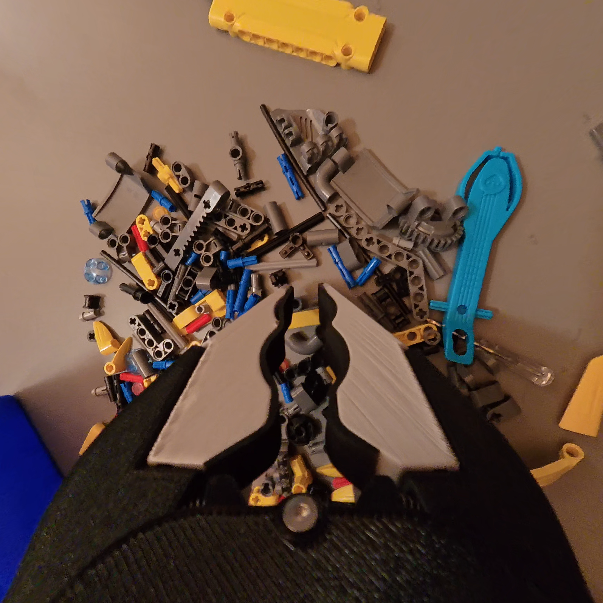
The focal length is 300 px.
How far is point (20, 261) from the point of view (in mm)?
200

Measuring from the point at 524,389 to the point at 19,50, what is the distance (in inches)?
13.65

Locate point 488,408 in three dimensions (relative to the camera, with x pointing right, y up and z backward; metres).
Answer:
(0.089, -0.052, -0.140)

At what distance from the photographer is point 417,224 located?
0.448 feet

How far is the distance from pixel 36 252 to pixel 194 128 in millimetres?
128

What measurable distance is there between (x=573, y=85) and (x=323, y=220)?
12.5 cm

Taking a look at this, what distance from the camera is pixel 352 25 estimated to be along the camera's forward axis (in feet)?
0.51

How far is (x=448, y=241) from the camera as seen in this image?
0.441 feet

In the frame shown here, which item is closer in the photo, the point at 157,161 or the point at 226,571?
the point at 226,571

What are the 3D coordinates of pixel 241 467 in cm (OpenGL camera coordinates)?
(-1.3, -3.7, -6.6)

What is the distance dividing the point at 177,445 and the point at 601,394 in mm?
175

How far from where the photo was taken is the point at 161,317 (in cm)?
17.5

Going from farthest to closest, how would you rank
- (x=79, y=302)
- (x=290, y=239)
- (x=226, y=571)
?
(x=79, y=302) > (x=290, y=239) > (x=226, y=571)

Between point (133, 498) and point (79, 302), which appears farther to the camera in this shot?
point (79, 302)

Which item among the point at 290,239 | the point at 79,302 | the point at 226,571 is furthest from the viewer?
the point at 79,302

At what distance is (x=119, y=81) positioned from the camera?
18.7 centimetres

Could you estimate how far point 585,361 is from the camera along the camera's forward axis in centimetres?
13.9

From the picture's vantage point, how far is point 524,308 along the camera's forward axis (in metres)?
0.14

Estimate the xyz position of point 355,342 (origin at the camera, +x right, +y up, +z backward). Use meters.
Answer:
(0.018, -0.014, -0.098)

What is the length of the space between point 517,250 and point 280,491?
16.9 cm

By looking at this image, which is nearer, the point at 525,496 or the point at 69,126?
the point at 525,496

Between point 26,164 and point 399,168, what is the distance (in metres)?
0.23

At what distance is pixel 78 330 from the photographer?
19.2 centimetres
